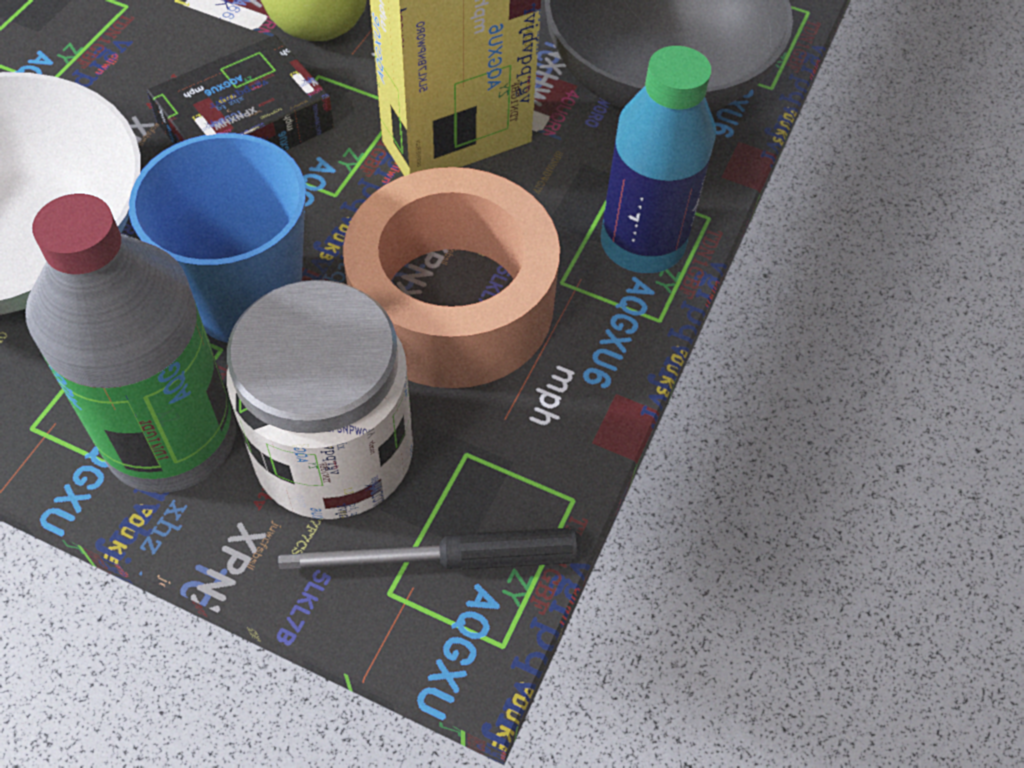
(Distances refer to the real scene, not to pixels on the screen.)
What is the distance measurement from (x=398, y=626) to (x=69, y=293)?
0.677 feet

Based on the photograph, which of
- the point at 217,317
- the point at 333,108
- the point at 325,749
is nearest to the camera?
the point at 217,317

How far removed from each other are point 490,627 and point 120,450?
18.9 centimetres

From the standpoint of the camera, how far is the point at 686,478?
1383mm

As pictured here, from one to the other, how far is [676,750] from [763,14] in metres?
0.813

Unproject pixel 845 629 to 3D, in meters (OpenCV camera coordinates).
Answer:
(0.389, 0.286, 1.285)

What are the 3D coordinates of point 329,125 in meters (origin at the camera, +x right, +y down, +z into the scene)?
(-0.111, -0.158, 0.672)

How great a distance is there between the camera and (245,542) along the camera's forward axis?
0.530 meters

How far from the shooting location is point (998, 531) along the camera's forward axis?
1360 millimetres

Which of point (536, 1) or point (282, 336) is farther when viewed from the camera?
point (536, 1)

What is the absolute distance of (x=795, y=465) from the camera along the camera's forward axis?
1399 mm

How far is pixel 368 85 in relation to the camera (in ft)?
2.291

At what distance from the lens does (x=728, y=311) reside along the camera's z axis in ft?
5.003

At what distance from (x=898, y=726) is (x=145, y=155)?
1.006 metres

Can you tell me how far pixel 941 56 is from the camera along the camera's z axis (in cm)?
182.0

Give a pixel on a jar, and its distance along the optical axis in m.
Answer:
(321, 398), 0.461 m

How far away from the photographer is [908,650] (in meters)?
1.274

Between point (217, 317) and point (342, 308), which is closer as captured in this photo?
point (342, 308)
